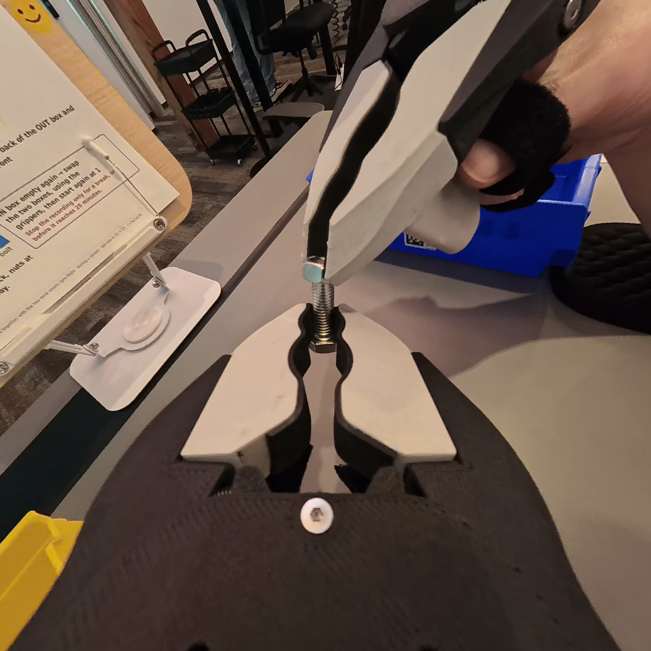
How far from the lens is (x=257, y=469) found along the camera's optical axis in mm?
60

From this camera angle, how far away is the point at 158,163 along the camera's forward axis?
1.015 feet

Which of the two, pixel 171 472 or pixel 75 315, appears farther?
pixel 75 315

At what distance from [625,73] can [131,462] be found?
0.630ft

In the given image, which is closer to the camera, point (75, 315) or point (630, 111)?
point (630, 111)

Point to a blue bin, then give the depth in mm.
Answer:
[511,239], 276 mm

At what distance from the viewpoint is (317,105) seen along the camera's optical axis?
95.4 cm

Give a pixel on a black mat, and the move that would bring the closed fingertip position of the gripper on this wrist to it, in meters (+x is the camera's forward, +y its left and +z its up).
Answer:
(613, 274), offset (0.122, -0.281, 0.040)

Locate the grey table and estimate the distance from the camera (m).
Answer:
(528, 422), 0.236 m

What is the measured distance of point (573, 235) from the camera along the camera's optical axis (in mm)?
239

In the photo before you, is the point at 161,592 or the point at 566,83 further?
the point at 566,83

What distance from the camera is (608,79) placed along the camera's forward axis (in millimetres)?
94

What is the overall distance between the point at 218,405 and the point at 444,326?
280 millimetres

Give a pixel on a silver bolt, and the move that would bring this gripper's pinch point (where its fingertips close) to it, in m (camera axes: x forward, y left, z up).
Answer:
(319,317), offset (-0.022, 0.002, -0.005)

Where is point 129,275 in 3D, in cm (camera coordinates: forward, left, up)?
(186.5, 133.9, 34.4)

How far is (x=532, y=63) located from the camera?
0.070m

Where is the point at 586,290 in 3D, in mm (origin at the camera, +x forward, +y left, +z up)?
(265, -253, 34)

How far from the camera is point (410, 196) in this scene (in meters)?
0.085

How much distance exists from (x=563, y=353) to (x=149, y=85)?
204.22 inches

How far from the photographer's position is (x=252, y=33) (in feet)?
6.791

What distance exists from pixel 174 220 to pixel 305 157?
38.0 cm

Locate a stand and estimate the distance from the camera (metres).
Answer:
(70, 183), 0.262 metres

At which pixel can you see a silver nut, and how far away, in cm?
(313, 272), 11.0 cm
